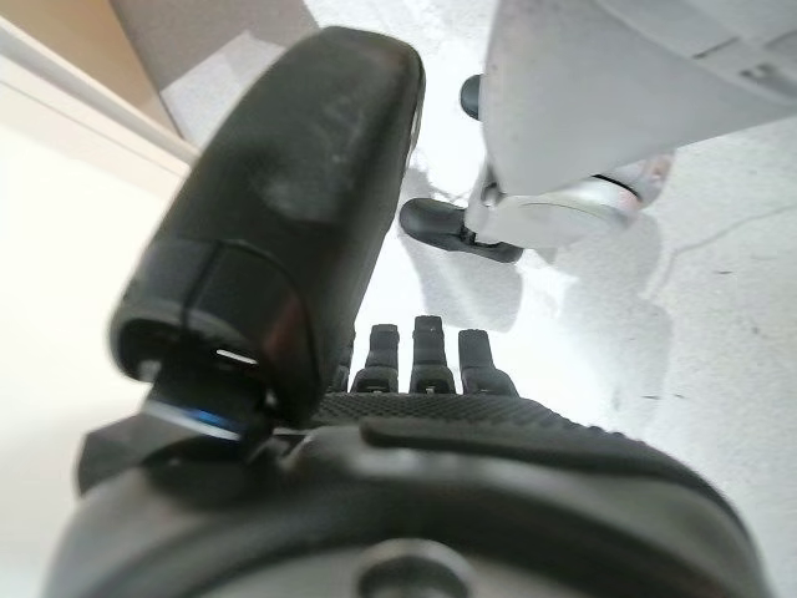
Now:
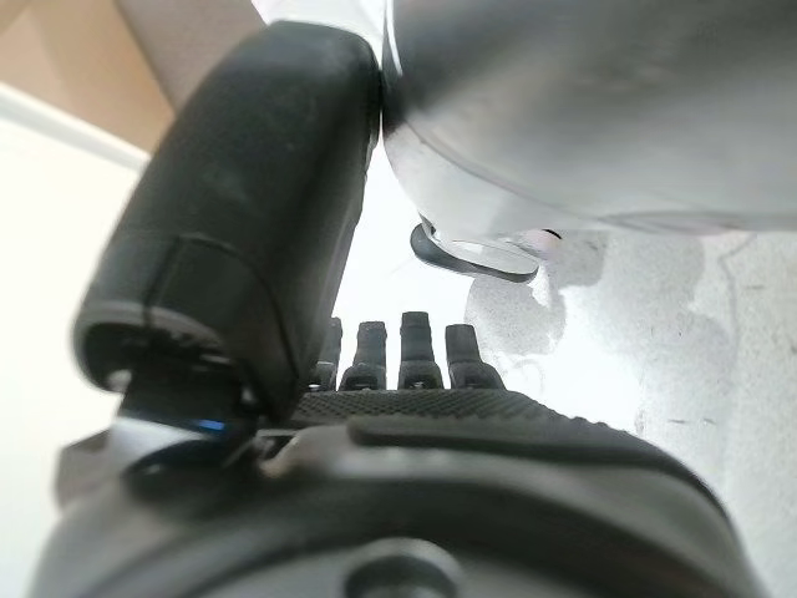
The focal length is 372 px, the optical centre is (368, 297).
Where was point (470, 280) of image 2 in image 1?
[457, 259]
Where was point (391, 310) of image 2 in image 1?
[377, 289]
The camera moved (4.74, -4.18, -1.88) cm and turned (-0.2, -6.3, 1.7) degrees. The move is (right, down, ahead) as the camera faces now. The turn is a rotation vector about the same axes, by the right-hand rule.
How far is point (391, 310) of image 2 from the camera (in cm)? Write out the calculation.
Match in image 1: (377, 289)
Lens distortion: small
Corrected for the turn = (377, 289) rotated by (0.2, 6.3, -1.7) degrees = (418, 287)
Shift in x = 418 - 391 = 27 px
Pixels from centre = 418 - 368 = 50 px
Depth = (focal length * move right - pixels from centre * move ahead) / shift = (372 * 4.74 - 50 * (-1.88)) / 27 = (1763.28 - (-94)) / 27 = 1857.28 / 27 = 68.8 cm
